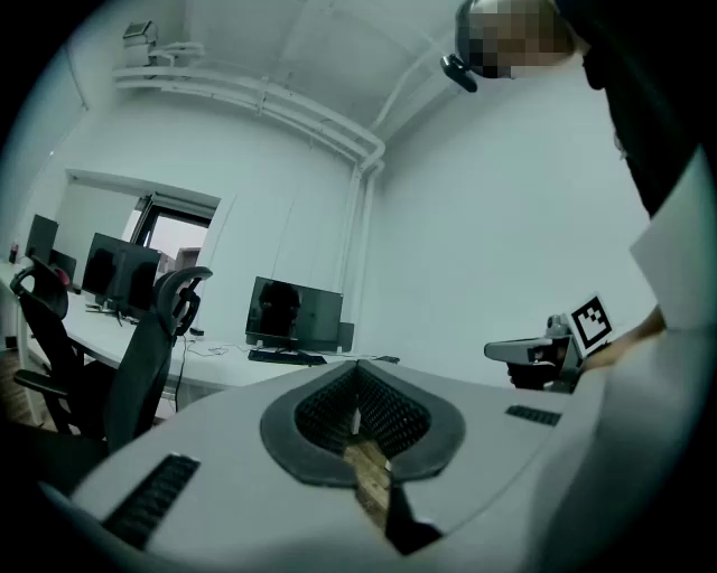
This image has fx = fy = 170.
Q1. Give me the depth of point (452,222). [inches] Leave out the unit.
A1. 43.8

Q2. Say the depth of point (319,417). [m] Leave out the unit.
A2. 0.070

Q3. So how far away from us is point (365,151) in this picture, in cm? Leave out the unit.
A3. 152.2

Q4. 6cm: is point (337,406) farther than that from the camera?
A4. Yes

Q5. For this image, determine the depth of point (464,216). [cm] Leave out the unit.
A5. 103.0

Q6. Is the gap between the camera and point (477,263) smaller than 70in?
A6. Yes

